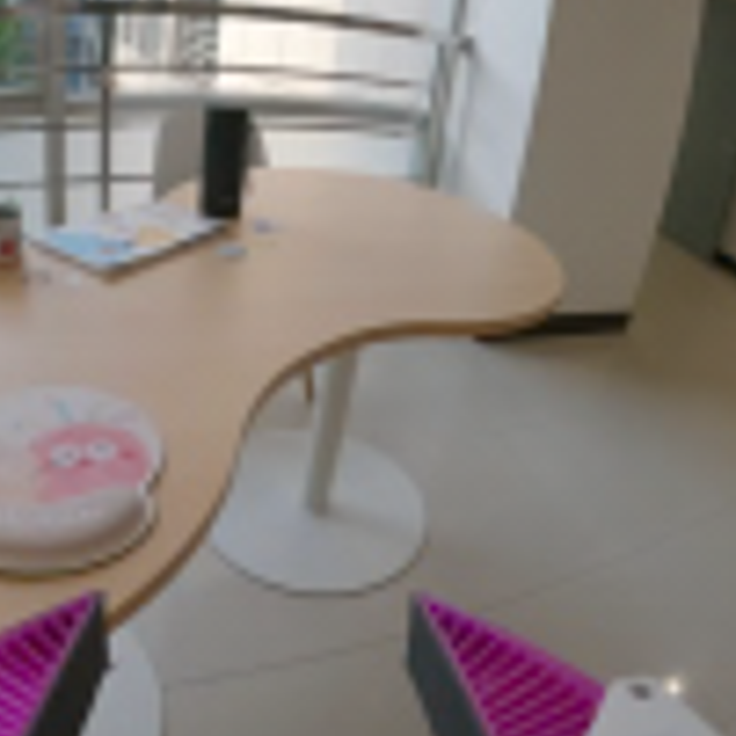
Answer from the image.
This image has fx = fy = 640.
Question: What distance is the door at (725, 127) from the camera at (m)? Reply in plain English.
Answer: The door at (725, 127) lies at roughly 4.22 m from the camera.

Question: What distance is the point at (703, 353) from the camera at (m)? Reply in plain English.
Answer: The point at (703, 353) lies at roughly 2.99 m from the camera.

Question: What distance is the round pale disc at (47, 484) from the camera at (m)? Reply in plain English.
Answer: The round pale disc at (47, 484) lies at roughly 0.50 m from the camera.

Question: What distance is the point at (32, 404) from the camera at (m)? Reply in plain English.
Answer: The point at (32, 404) lies at roughly 0.58 m from the camera.

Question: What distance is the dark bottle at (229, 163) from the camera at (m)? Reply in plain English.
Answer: The dark bottle at (229, 163) lies at roughly 1.09 m from the camera.

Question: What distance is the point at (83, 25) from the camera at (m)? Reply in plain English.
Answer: The point at (83, 25) lies at roughly 1.83 m from the camera.

